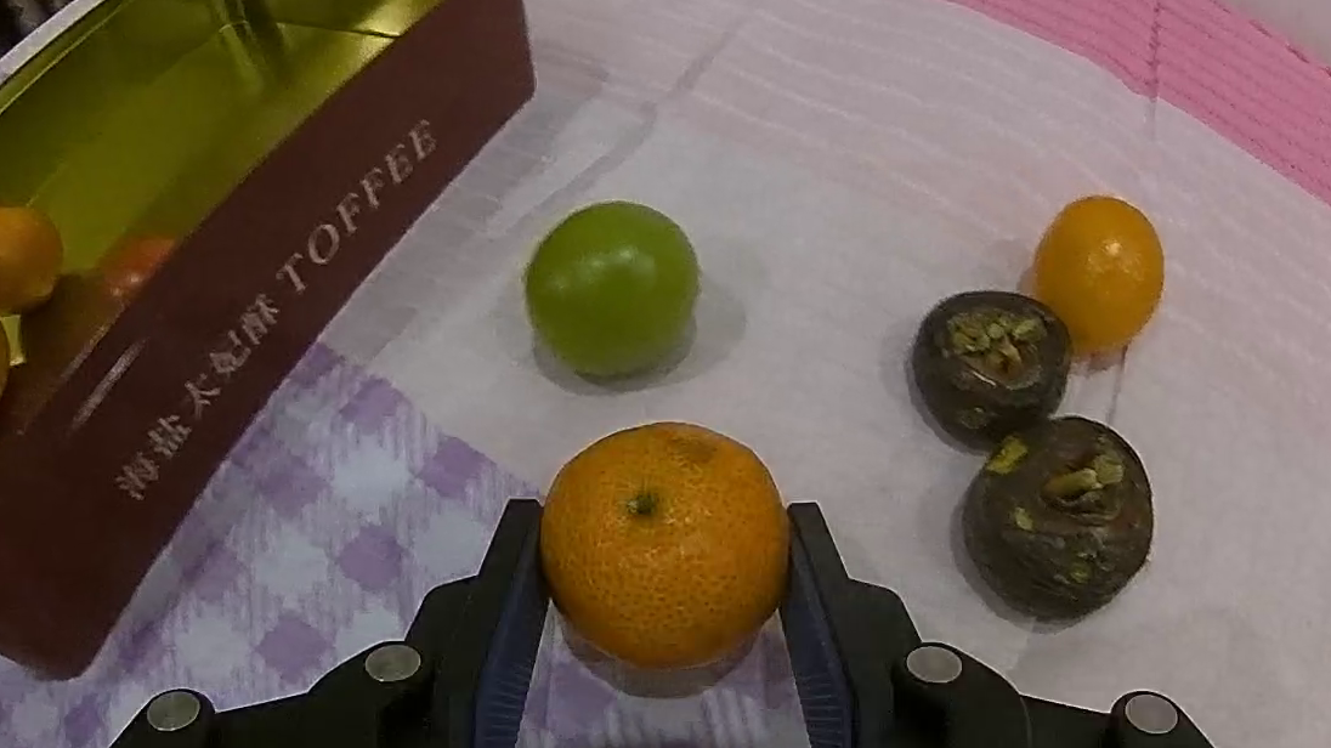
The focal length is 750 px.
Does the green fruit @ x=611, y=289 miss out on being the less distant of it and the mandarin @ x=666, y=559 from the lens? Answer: yes
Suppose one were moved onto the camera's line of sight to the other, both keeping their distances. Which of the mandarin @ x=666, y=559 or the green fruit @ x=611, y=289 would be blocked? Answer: the green fruit
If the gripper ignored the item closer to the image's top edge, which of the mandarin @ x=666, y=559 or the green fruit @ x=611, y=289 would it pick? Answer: the mandarin
